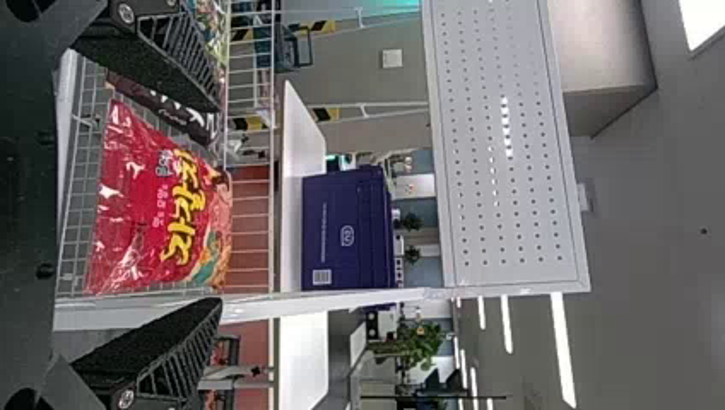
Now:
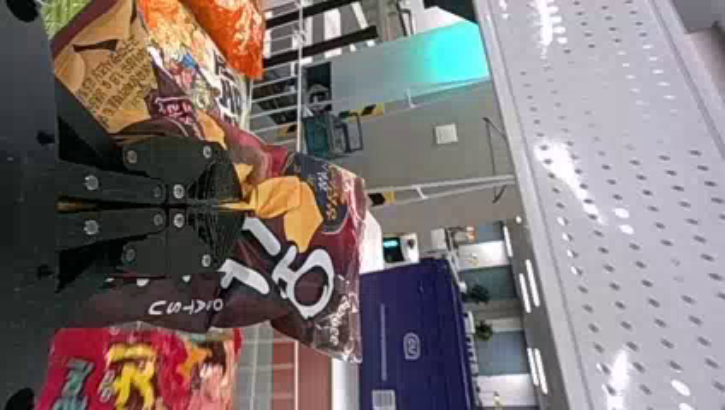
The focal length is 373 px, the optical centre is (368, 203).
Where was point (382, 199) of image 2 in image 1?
[327, 115]
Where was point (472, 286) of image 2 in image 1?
[406, 214]
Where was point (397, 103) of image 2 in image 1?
[348, 22]
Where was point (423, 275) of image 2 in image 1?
[360, 179]
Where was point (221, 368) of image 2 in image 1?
[226, 186]
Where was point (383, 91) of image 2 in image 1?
[335, 7]
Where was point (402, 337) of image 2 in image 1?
[340, 228]
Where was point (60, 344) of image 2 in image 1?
[153, 138]
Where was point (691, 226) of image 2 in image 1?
[522, 117]
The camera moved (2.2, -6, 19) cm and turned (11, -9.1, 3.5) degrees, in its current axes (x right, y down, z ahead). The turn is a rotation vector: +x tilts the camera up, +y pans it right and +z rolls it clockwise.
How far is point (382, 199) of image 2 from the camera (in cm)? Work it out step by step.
Same point in image 1: (327, 115)
Lens distortion: small
With the camera's turn undone = (327, 115) rotated by (-11, 9.1, -3.5) degrees = (384, 189)
Disparity in y = 189 - 199 = -10 px
Pixels from centre = 189 - 203 = -14 px
Depth = (focal length * move down - pixels from centre * move ahead) / disparity = (373 * (-6) - (-14) * 19) / (-10) = (-2238 - (-266)) / (-10) = -1972 / (-10) = 197.2 cm
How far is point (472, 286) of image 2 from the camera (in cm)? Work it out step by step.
Same point in image 1: (406, 214)
Lens distortion: small
With the camera's turn undone = (406, 214) rotated by (-11, 9.1, -3.5) degrees = (472, 284)
Disparity in y = 284 - 286 = -2 px, too small to triangulate
Estimated depth ~ 1094.5 cm
